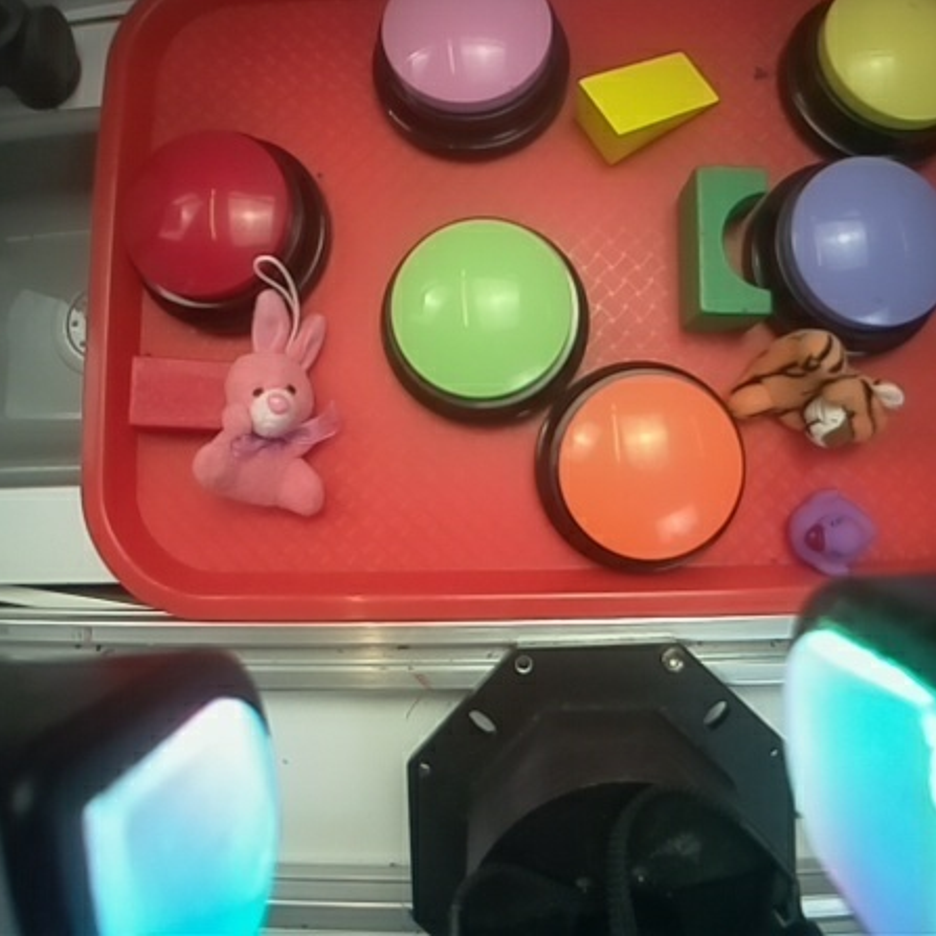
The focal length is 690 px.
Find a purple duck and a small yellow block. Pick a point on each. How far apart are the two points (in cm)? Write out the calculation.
Purple duck: at (832, 530), depth ~ 28.6 cm
Small yellow block: at (648, 103), depth ~ 29.2 cm
Difference in the image plane ~ 19.7 cm
Depth difference = 29.2 - 28.6 = 0.6 cm
Total distance = sqrt(difference in the image plane**2 + depth difference**2) = sqrt(19.7**2 + 0.6**2) = 19.7 cm
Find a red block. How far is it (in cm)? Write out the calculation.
Location: (168, 390)
Opposite edges: (131, 391), (223, 397)
Size in the image = sqrt((223 - 131)**2 + (397 - 391)**2) = 92 px
Actual size ~ 4.0 cm
Distance from the camera = focal length * actual size / size in the image = 690 * 4.0 / 92 = 30.0 cm
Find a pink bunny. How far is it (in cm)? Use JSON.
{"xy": [260, 432], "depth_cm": 28.0}
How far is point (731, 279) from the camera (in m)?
0.276
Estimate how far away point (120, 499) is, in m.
0.289
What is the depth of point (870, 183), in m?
0.272
